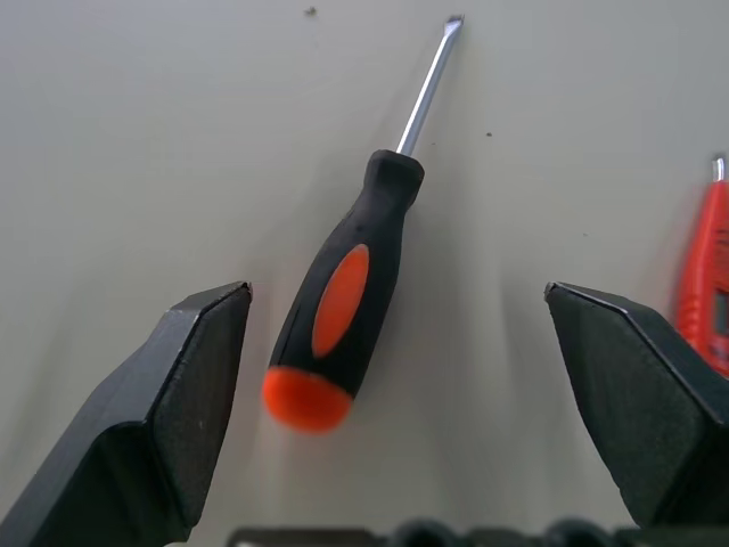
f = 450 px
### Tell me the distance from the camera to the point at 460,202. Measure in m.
About 0.137 m

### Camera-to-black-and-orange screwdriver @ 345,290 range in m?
About 0.106 m

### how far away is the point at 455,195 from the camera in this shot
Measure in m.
About 0.138 m

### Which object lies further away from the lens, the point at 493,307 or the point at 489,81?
The point at 489,81

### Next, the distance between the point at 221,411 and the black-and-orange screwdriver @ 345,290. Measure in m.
About 0.039 m

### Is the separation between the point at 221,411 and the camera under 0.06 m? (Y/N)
N

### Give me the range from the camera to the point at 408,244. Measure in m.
About 0.131 m

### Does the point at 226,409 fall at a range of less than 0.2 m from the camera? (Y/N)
Y

